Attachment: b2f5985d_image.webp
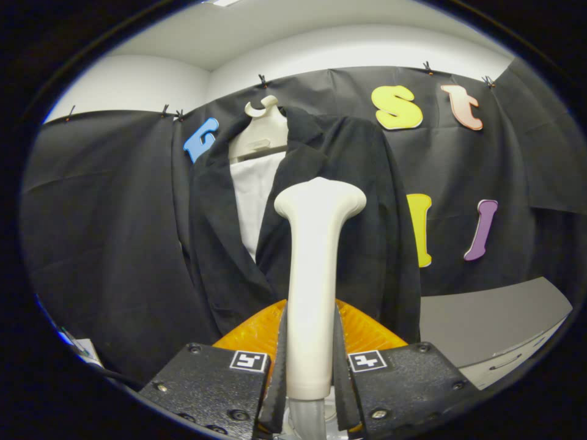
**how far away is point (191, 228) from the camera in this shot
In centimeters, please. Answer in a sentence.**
From where the picture was taken, point (191, 228) is about 35.7 centimetres away.

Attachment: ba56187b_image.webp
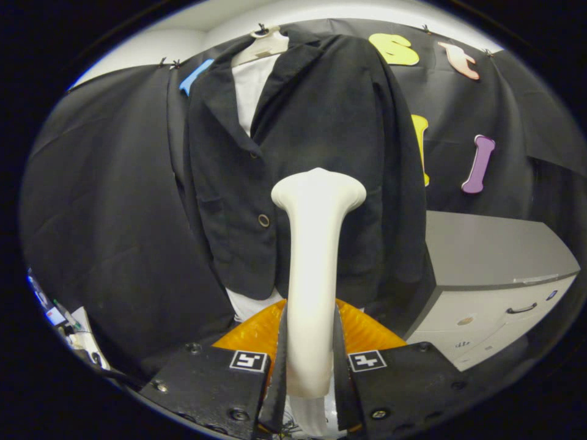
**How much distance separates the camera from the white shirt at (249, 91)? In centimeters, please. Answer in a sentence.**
The z-distance from the camera to the white shirt at (249, 91) is 25.5 centimetres.

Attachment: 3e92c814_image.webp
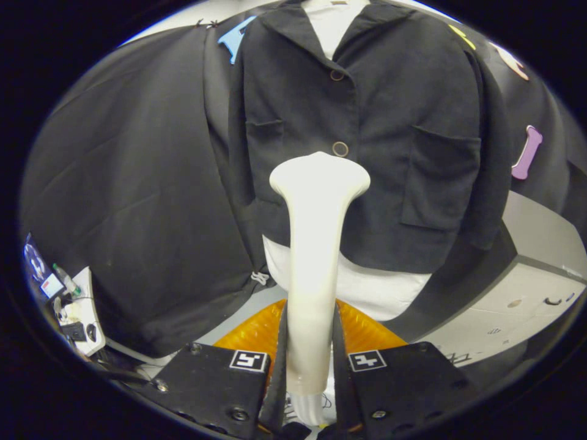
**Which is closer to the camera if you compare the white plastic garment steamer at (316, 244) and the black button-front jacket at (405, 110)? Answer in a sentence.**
Measured from the camera, the closer of the white plastic garment steamer at (316, 244) and the black button-front jacket at (405, 110) is the white plastic garment steamer.

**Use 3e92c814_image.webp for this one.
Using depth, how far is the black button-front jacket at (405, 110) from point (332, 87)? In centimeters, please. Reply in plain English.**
Straight-line distance, the black button-front jacket at (405, 110) to point (332, 87): 9.7 centimetres.

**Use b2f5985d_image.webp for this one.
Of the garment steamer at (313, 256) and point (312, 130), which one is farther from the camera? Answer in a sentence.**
Seen from the camera, of point (312, 130) and the garment steamer at (313, 256) the further one is point (312, 130).

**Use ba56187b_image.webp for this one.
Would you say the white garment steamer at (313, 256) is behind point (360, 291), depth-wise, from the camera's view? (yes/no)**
no

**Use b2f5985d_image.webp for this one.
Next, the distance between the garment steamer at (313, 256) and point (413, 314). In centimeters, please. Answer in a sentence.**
The straight-line distance between the garment steamer at (313, 256) and point (413, 314) is 23.9 centimetres.

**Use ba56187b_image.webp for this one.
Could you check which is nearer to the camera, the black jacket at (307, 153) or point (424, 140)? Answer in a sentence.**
Of the black jacket at (307, 153) and point (424, 140), the shallower in depth is the black jacket at (307, 153).

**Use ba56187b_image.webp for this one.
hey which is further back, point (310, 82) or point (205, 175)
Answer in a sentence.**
Of the pair point (310, 82) and point (205, 175), the one farther out is point (205, 175).

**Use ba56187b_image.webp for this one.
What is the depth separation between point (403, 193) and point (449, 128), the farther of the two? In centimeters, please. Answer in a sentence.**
The front-to-back separation from point (403, 193) back to point (449, 128) is 20.7 centimetres.

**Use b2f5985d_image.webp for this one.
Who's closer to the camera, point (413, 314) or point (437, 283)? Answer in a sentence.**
In the comparison between point (413, 314) and point (437, 283), the closer to the camera is point (413, 314).

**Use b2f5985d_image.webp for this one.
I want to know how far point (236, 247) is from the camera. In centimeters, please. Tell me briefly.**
The distance from the camera to point (236, 247) is 30.6 centimetres.

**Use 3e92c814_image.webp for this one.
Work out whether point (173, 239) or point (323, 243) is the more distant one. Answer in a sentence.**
Of point (173, 239) and point (323, 243), the more distant from the viewpoint is point (173, 239).

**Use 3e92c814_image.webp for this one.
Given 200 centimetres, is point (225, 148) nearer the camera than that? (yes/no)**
yes

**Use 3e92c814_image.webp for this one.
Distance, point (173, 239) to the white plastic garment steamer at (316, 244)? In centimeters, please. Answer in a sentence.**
Measured point to point, point (173, 239) and the white plastic garment steamer at (316, 244) are 96.2 centimetres apart.

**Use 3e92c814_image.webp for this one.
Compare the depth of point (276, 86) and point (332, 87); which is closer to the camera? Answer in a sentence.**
Of point (276, 86) and point (332, 87), the camera is closer to point (332, 87).

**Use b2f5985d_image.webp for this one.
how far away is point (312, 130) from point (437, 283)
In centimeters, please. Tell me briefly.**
From point (437, 283) to point (312, 130) it is 75.8 centimetres.

